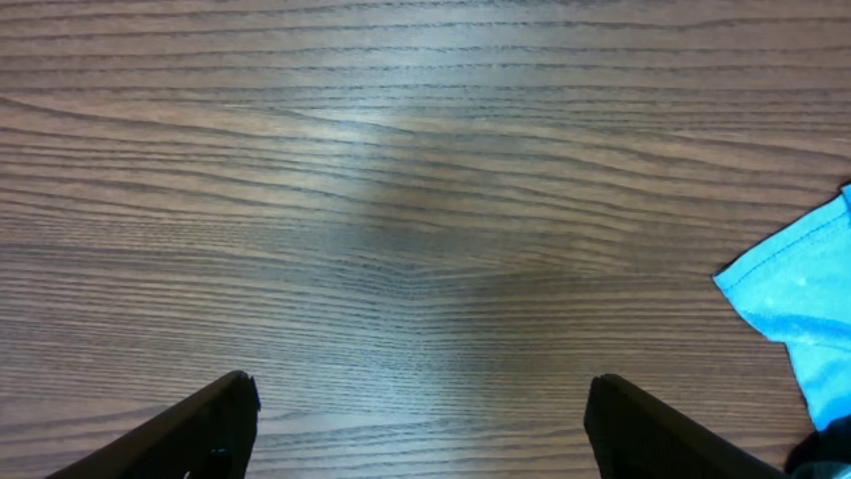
The approach depth from the fingertips to the blue cloth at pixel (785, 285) is about 12 centimetres.
Relative to my fingers, the blue cloth is on my right.
